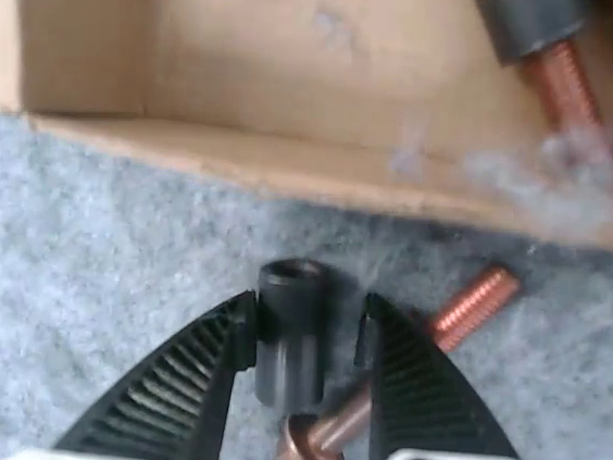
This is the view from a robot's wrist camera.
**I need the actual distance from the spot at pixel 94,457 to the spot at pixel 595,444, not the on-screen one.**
I get 11.7 cm.

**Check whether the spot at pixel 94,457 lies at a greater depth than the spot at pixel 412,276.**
No

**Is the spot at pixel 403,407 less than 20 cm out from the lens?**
Yes

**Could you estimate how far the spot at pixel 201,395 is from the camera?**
9.2 cm, roughly.

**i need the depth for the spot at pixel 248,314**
Roughly 11.4 cm.

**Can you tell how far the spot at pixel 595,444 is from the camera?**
About 12.4 cm.

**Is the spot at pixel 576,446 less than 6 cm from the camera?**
No

